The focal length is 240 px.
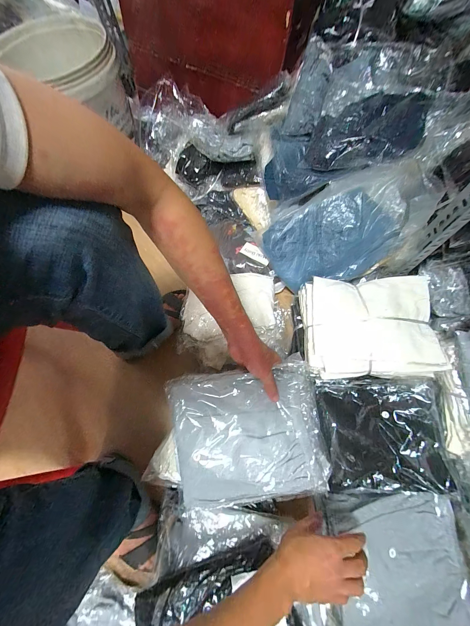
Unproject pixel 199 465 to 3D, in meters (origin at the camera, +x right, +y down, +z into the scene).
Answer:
(-0.062, 0.262, 0.416)

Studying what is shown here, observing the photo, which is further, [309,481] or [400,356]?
[400,356]

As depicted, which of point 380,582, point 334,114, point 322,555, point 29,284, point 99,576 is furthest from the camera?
point 334,114

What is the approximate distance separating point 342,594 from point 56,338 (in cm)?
80.9

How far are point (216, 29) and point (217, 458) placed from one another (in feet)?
3.094

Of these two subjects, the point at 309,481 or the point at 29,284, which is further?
the point at 309,481

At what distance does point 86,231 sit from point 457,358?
669 mm

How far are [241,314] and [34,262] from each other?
26.5cm

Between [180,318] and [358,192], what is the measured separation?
1.697 feet

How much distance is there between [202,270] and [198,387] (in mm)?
222

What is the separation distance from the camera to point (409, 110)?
0.496 m

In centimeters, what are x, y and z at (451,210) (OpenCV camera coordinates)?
(40.5, -19.2, 45.1)

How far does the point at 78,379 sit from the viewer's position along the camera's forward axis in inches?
26.89

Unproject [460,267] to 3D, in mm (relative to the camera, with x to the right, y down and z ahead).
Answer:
(471, -96, 504)

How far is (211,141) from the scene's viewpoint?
66.5 centimetres

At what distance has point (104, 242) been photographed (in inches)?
10.13

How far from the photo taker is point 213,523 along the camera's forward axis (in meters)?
0.456

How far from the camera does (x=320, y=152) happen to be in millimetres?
558

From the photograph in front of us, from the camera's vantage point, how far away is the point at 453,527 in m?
0.466

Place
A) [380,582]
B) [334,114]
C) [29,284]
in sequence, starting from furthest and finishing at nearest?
1. [334,114]
2. [380,582]
3. [29,284]

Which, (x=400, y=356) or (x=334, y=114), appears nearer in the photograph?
(x=400, y=356)

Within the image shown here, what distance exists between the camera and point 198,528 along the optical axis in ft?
1.494

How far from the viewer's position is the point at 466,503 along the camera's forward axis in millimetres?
456
